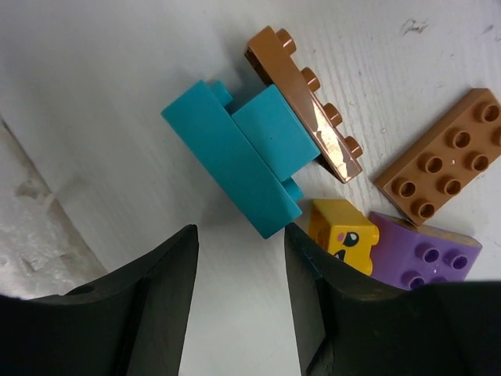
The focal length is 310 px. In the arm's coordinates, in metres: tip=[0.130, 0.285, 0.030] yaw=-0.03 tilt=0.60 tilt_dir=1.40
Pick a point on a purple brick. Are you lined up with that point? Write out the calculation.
Purple brick: at (411, 256)
Going straight down, the gripper lands at: (240, 223)
Offset right in the image: about 0.081 m
Offset up in the image: about -0.014 m
Image right, in the arm's axes = (cos(yaw), sin(yaw)) = (cos(-0.03), sin(-0.03)) = (1.000, -0.030)
Image up, in the arm's axes = (-sin(yaw), cos(yaw)) = (0.030, 1.000)
Move = offset right * image right + offset up * image up = 0.081 * (1.000, -0.030) + (-0.014) * (0.030, 1.000) = (0.081, -0.016) m
Goal = tip + move = (0.130, 0.285) + (0.081, -0.016) = (0.211, 0.269) m
Length of the move = sqrt(0.081^2 + (-0.016)^2) = 0.083 m
Lined up (within 0.02 m)? 0.083 >= 0.02, so no
